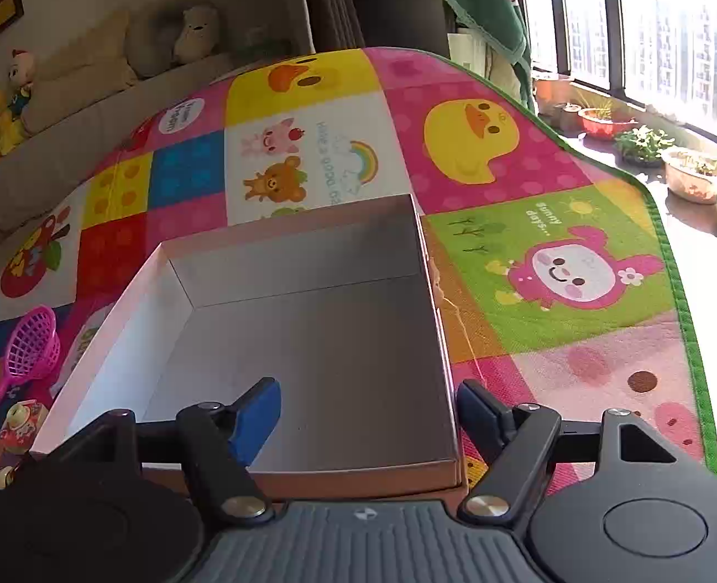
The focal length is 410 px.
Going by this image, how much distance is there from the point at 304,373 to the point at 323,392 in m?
0.018

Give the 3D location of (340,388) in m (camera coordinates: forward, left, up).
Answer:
(0.197, 0.009, -0.047)

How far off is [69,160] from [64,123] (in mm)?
126

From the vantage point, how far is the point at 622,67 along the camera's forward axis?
1.901 meters

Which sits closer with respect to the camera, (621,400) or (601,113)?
(621,400)

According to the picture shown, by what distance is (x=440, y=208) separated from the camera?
0.402 metres

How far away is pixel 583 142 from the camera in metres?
1.925

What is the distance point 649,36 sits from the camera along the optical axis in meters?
1.586

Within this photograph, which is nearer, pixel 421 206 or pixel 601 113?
pixel 421 206

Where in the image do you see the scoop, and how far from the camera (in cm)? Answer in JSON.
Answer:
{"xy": [32, 350], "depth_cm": 29.9}

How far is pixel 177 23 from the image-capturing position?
100.3cm

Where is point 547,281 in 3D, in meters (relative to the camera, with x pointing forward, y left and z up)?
(0.298, -0.146, 0.007)

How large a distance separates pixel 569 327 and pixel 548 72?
3089 mm

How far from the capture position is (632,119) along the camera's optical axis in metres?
1.792

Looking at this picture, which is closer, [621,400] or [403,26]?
[621,400]

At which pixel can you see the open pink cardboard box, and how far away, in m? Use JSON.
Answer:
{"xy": [95, 362], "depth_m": 0.174}

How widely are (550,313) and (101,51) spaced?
1437mm

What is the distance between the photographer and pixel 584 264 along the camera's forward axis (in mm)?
304

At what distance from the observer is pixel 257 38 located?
1130 millimetres
